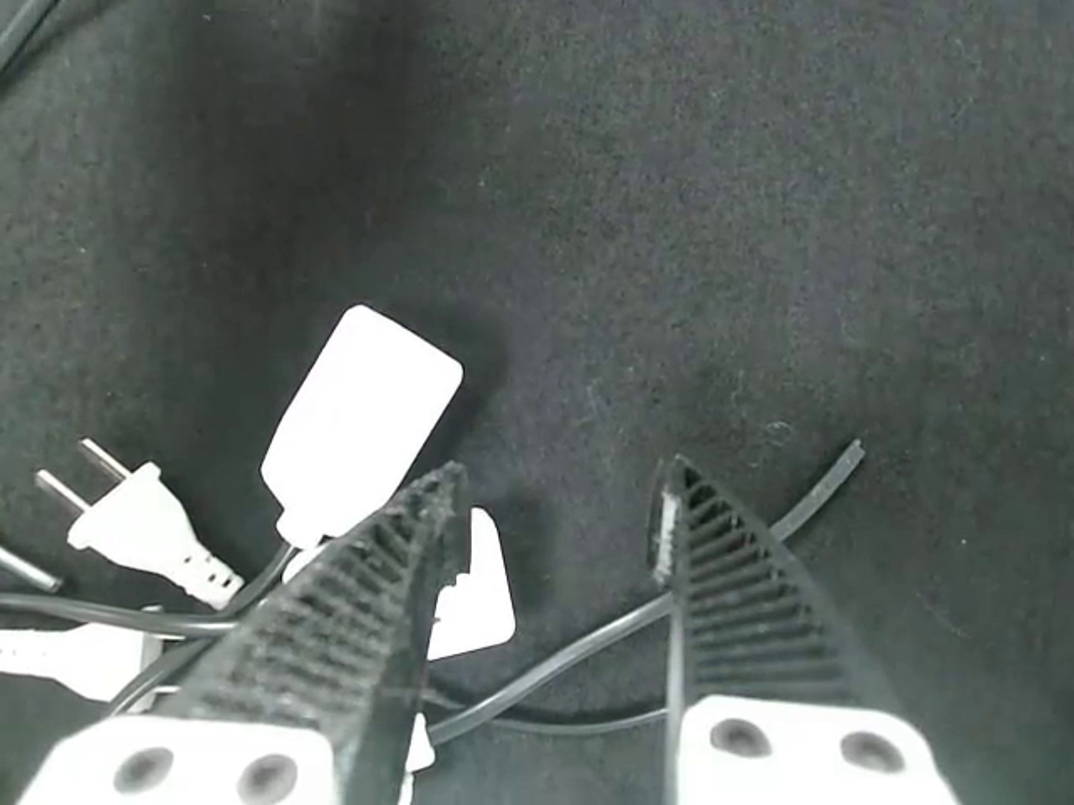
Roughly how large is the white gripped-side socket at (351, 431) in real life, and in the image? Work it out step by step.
Real size ≈ 5.6 cm
Opposite edges: (287, 538), (412, 332)
Size in the image = √((412 − 287)² + (538 − 332)²) = 241 px
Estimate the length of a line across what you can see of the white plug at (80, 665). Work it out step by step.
Real size ≈ 1.6 cm
Opposite edges: (80, 626), (80, 695)
Size in the image = 695 − 626 = 69 px
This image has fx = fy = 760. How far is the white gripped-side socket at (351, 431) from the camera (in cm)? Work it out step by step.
Depth = focal length × real size ÷ size in the image = 760 × 5.6 ÷ 241 = 17.7 cm
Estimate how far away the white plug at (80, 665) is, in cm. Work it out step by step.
Depth = focal length × real size ÷ size in the image = 760 × 1.6 ÷ 69 = 17.6 cm
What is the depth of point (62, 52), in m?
0.202
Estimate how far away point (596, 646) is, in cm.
18.8
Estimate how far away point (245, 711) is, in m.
0.081
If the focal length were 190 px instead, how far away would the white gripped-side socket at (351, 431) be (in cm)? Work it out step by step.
Depth = focal length × real size ÷ size in the image = 190 × 5.6 ÷ 241 = 4.4 cm
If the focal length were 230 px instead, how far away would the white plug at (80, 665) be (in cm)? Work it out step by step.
Depth = focal length × real size ÷ size in the image = 230 × 1.6 ÷ 69 = 5.3 cm
